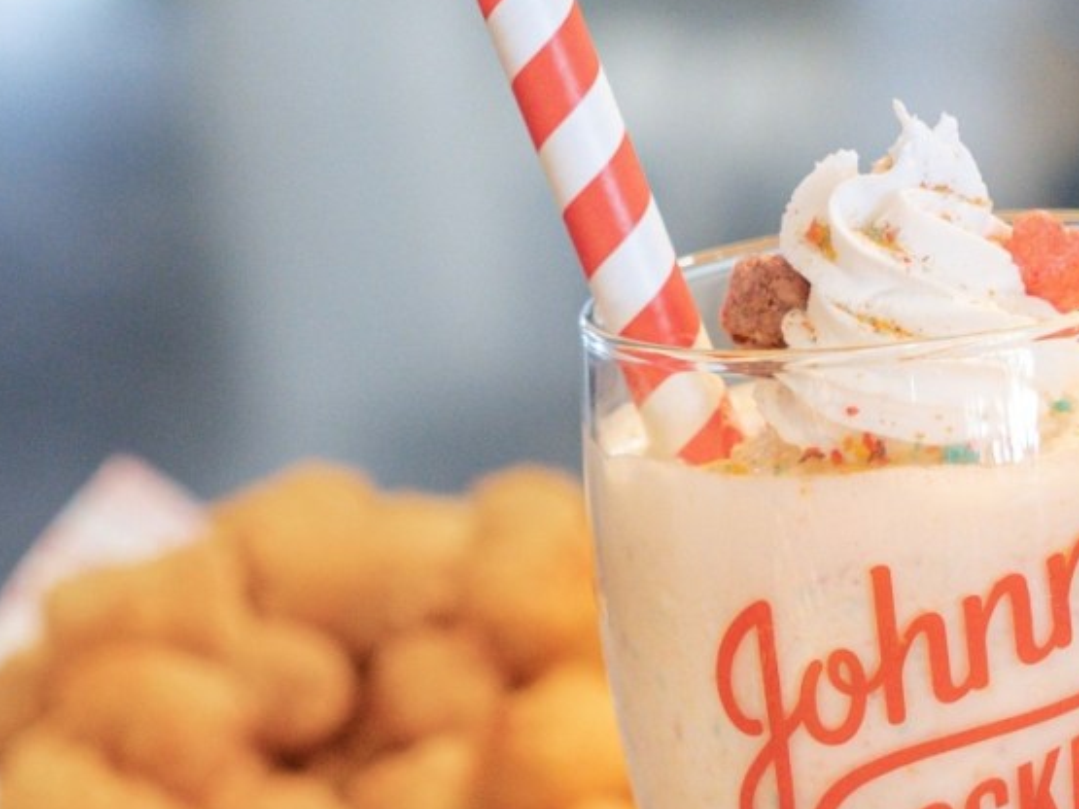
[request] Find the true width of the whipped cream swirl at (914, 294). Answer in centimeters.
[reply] 3.8cm.
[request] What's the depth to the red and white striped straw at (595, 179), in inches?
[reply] 15.8in.
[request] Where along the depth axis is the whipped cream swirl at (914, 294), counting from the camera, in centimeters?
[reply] 39.9cm.
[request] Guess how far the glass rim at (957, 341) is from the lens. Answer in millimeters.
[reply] 392mm.
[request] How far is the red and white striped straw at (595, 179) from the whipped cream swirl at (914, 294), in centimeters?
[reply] 4.1cm.
